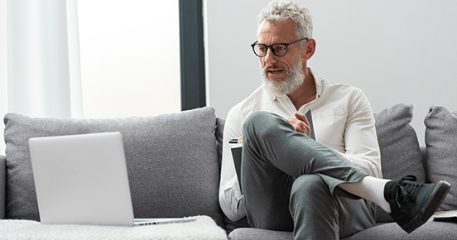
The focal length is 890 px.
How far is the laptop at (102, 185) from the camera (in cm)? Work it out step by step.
Edge pixels: (29, 139), (193, 219)
Physical span: about 40.9 cm
Span in the image = sqrt((193 - 29)^2 + (219 - 139)^2) = 182 px
Depth = focal length * physical span / span in the image = 890 * 40.9 / 182 = 200.0 cm
